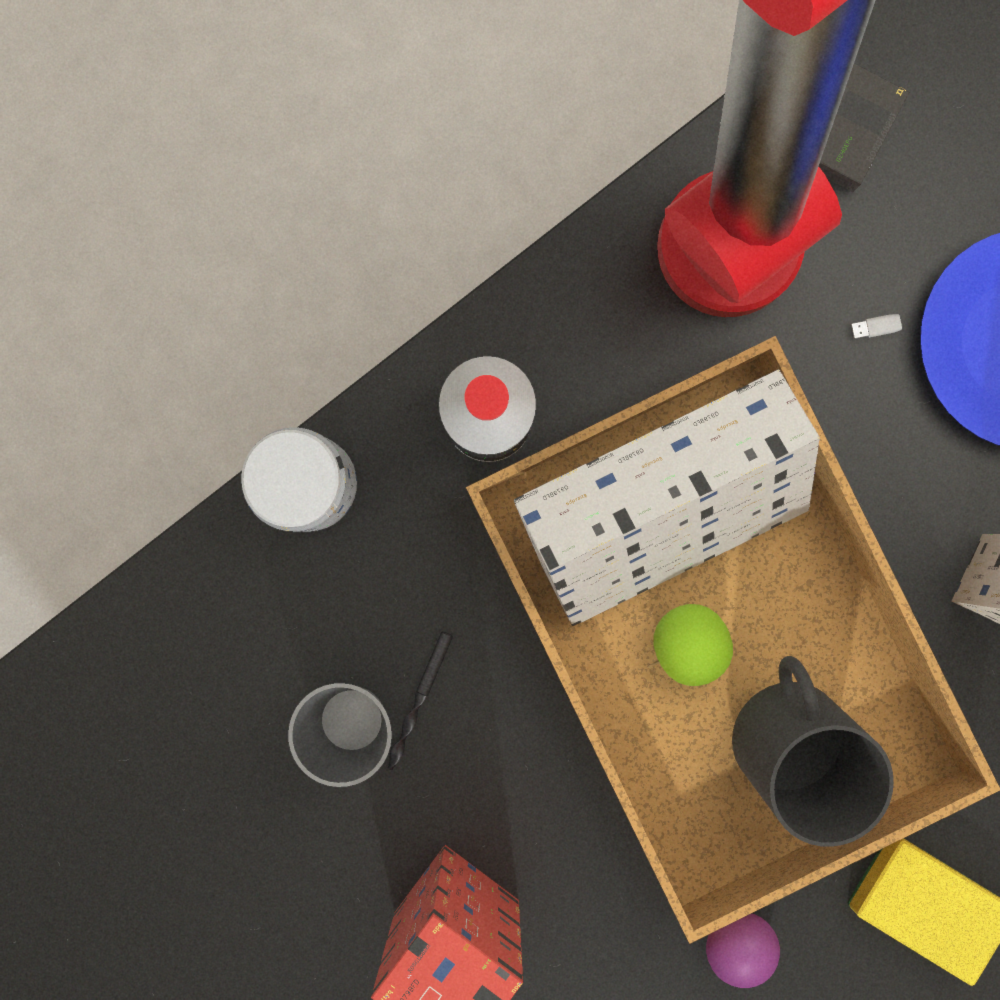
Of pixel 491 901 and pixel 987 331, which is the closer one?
pixel 491 901

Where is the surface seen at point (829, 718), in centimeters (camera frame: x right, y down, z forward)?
(23.6, 15.6, 104.4)

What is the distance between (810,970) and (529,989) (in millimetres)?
225

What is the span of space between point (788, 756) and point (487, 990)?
0.324 metres

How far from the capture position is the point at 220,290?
2.121m

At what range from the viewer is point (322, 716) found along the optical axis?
116.5 centimetres

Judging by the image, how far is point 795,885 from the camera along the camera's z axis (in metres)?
1.092

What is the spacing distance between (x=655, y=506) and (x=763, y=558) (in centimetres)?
19.8

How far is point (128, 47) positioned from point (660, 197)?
4.054 ft

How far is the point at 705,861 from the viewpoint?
45.83 inches

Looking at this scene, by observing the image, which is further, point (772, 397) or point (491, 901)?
point (491, 901)

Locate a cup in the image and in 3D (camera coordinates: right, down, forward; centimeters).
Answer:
[340,734], at (-12.7, 18.7, 116.5)

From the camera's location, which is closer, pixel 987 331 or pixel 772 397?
pixel 772 397

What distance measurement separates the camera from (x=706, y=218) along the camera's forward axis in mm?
1022

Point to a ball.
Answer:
[744,952]

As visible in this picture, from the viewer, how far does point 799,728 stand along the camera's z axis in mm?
1039

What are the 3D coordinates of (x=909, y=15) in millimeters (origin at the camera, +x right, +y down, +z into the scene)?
(332, -392, 1182)

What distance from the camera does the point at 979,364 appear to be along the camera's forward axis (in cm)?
117.2

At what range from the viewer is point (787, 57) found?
0.730 m
